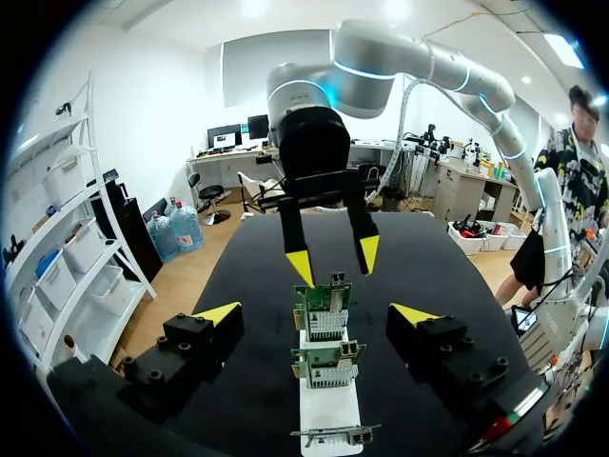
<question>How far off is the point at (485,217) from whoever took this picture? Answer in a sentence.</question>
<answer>Seen from the camera, the point at (485,217) lies at a depth of 1.70m.</answer>
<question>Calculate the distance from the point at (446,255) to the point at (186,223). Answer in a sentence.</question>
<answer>Measured point to point, the point at (446,255) and the point at (186,223) are 1.95m apart.</answer>
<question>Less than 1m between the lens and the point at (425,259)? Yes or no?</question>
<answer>Yes</answer>
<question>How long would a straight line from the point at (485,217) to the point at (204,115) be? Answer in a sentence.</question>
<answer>distance from the point at (485,217) to the point at (204,115) is roughly 4.07m</answer>
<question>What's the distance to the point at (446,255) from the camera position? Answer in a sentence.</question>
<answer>The distance between the camera and the point at (446,255) comes out to 0.47m.</answer>
